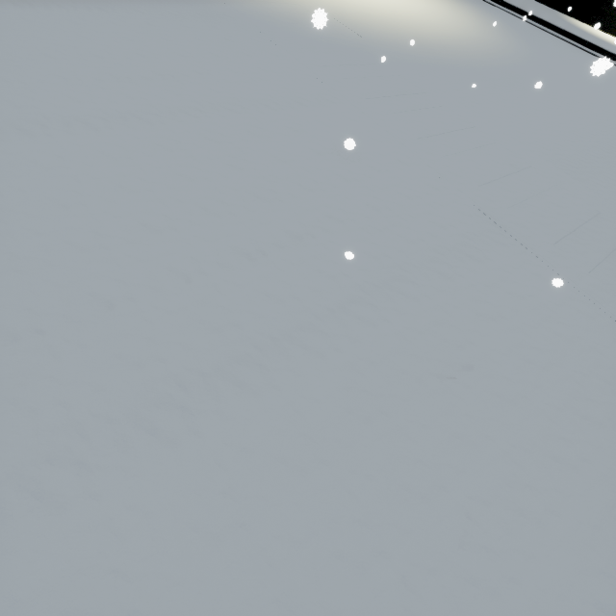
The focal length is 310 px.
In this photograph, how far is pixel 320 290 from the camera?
3066 millimetres

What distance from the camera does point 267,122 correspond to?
15.3 ft

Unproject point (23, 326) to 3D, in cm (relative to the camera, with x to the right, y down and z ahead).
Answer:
(-211, 14, 229)

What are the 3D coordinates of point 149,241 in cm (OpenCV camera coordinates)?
(-153, -65, 298)

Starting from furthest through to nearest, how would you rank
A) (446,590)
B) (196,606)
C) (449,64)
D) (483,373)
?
(449,64) > (483,373) > (446,590) > (196,606)

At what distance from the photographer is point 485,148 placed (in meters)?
5.79

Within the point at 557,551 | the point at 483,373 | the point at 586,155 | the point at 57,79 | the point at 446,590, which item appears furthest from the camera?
the point at 586,155

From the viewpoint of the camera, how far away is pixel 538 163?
19.4 feet

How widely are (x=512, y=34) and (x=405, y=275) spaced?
16.0 m

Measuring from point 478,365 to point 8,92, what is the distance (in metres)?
6.28

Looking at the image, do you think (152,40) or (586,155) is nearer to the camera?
(152,40)

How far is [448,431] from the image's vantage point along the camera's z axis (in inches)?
99.2

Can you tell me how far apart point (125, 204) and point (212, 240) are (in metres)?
0.98

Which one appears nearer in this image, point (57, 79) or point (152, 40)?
point (57, 79)

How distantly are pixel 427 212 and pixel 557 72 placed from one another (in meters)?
11.5

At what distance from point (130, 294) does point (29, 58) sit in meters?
4.48

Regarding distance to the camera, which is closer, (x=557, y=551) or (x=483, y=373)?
(x=557, y=551)

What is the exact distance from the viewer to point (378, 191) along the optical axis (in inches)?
168

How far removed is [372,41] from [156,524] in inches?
421

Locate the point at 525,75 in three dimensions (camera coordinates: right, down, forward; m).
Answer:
(6.60, -7.07, 9.37)

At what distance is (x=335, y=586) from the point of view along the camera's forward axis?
1832mm

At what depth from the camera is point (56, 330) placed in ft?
7.66

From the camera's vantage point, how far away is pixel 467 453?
2441 mm
